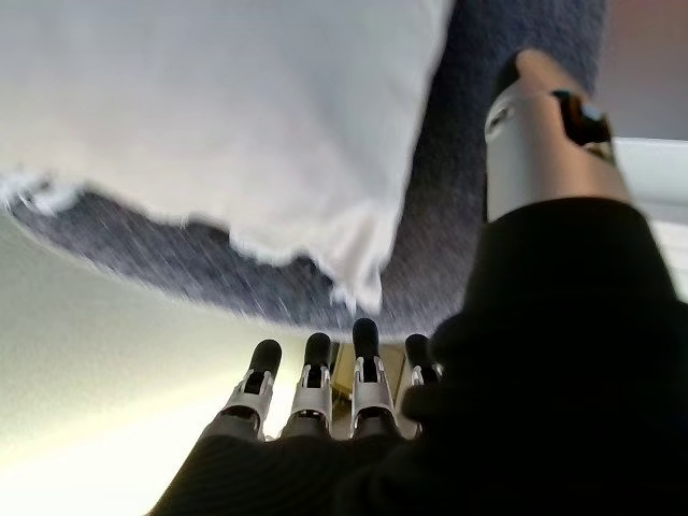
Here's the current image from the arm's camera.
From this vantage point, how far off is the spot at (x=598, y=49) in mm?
358mm
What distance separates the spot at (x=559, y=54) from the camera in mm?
362mm
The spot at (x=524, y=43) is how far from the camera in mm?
365mm
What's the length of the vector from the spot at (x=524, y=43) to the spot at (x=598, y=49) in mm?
79mm
